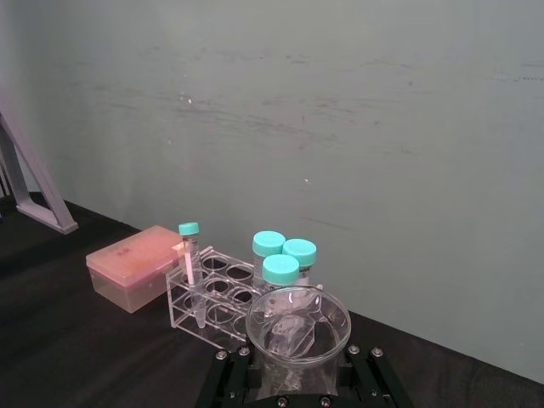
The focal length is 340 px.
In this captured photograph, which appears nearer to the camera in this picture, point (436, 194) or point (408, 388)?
point (408, 388)

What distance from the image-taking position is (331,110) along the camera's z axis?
635 millimetres

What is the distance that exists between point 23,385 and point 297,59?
621mm

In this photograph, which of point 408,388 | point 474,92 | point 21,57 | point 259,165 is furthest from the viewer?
point 21,57

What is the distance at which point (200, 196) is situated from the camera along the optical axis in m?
0.895

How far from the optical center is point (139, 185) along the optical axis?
101.3cm

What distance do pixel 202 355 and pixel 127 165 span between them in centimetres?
79.7

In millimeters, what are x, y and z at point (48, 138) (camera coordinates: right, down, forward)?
(-804, -240, 1194)

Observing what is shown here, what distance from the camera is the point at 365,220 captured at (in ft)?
2.216

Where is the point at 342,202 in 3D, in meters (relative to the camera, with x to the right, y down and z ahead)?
(0.145, -0.004, 0.688)

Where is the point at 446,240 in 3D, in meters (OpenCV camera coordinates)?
(0.320, 0.065, 0.608)

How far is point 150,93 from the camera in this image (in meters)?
0.861

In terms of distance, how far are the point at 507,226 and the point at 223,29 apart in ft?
2.139

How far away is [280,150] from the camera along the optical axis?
72.2cm

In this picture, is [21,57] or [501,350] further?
[21,57]

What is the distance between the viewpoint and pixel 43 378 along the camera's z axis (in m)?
0.327

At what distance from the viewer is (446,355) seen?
363 millimetres

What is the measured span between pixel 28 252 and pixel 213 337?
35.6 centimetres

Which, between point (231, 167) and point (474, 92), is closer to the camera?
point (474, 92)

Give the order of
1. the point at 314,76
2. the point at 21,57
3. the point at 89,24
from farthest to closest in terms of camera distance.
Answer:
the point at 21,57, the point at 89,24, the point at 314,76

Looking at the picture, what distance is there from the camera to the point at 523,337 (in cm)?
59.8

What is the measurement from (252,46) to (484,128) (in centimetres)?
44.8

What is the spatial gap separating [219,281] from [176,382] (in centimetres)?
15.6
